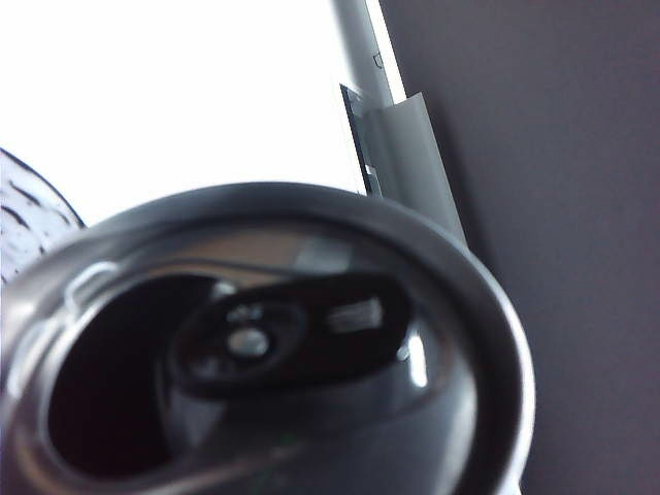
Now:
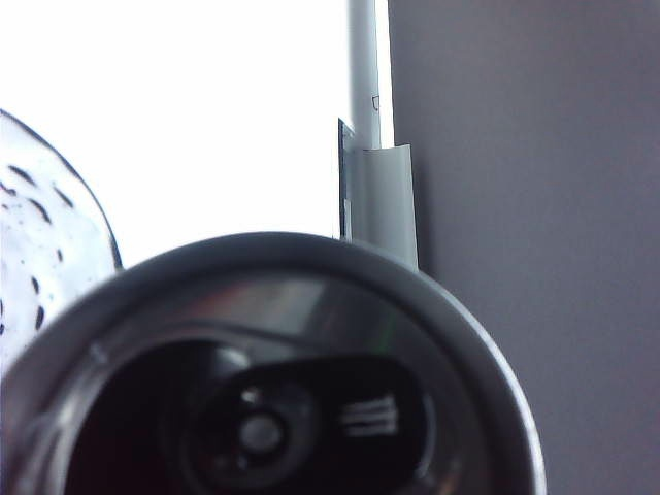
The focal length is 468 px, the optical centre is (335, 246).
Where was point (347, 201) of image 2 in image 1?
[370, 167]
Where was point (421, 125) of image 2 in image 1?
[429, 69]
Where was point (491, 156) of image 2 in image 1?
[509, 80]
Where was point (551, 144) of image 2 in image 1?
[571, 50]
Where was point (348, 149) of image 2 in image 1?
[358, 114]
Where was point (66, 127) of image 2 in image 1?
[60, 152]
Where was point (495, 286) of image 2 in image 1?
[544, 213]
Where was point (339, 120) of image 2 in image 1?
[342, 86]
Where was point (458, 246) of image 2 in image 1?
[496, 183]
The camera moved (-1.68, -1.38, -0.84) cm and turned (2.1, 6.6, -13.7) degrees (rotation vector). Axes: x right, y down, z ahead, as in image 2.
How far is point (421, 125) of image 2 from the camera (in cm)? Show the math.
Same point in image 1: (429, 69)
Lens distortion: small
Corrected for the turn = (429, 69) rotated by (-2.1, -6.6, 13.7) degrees = (409, 112)
Parallax in y = 112 - 125 = -13 px
Pixels from centre = 112 - 246 = -134 px
Depth = (focal length · move down - pixels from centre · move ahead) / parallax = (468 · (-1.38) - (-134) · (-0.84)) / (-13) = (-645.84 - 112.56) / (-13) = -758.4 / (-13) = 58.3 cm
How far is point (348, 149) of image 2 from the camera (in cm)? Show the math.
Same point in image 1: (358, 114)
Lens distortion: small
Corrected for the turn = (358, 114) rotated by (-2.1, -6.6, 13.7) degrees = (333, 135)
Parallax in x = 333 - 348 = -15 px
Pixels from centre = 333 - 335 = -2 px
Depth = (focal length · move right - pixels from centre · move ahead) / parallax = (468 · (-1.68) - (-2) · (-0.84)) / (-15) = (-786.24 - 1.68) / (-15) = -787.92 / (-15) = 52.5 cm
